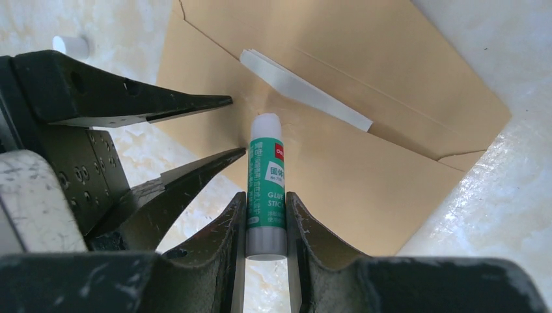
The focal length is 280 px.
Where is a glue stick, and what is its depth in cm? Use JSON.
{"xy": [258, 246], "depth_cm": 7.9}
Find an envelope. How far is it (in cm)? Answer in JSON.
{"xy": [372, 178], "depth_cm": 17.1}
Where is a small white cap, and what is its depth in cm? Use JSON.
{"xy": [71, 45], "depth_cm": 25.2}
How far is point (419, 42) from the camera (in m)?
0.14
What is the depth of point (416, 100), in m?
0.15
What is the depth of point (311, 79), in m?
0.17
